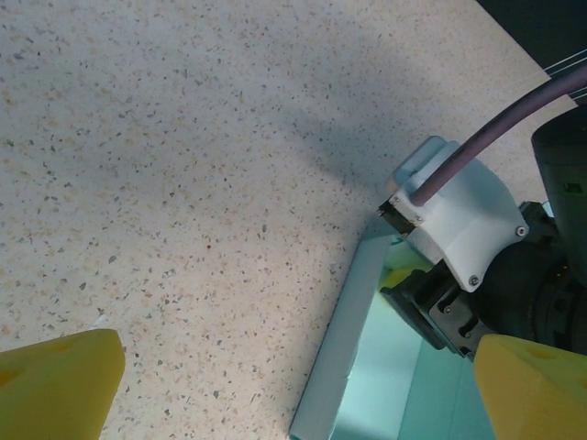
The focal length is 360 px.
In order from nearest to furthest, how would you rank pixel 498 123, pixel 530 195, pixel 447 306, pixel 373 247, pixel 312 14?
pixel 498 123 → pixel 447 306 → pixel 373 247 → pixel 312 14 → pixel 530 195

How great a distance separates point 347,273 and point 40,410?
0.229m

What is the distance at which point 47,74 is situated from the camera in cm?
18.6

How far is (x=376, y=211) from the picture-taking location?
0.307 m

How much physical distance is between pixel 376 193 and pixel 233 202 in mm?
136

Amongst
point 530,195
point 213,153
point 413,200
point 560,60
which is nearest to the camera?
point 413,200

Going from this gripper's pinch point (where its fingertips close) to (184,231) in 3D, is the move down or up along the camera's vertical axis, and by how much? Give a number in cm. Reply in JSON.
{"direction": "up", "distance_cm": 2.7}

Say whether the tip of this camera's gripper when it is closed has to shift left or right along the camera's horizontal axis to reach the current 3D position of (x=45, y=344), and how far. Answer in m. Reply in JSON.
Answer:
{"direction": "left", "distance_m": 0.058}

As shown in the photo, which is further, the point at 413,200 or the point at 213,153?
the point at 213,153

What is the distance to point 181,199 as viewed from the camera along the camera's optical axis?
215 millimetres

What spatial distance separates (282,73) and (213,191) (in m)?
0.114

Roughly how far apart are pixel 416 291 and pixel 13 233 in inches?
8.56

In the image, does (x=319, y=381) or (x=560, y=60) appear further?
(x=560, y=60)

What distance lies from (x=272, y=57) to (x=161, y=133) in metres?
0.112

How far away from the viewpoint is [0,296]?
16.1 centimetres

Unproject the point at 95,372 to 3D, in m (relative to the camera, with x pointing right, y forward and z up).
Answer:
(-0.046, 0.083, -0.036)

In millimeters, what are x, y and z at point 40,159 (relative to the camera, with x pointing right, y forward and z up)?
(-128, 178, 30)

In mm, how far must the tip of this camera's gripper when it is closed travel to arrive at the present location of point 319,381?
159

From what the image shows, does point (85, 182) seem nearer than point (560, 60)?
Yes

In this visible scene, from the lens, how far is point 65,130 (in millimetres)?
187

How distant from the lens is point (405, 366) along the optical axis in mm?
293

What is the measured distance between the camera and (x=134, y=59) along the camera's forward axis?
0.701 feet

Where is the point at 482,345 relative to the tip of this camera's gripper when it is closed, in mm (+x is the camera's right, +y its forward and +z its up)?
(47, -3, 2)

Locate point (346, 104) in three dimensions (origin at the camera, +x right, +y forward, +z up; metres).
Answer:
(0.046, 0.309, 0.099)

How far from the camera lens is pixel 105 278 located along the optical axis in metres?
0.185

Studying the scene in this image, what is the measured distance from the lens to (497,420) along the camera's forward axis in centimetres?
8.4
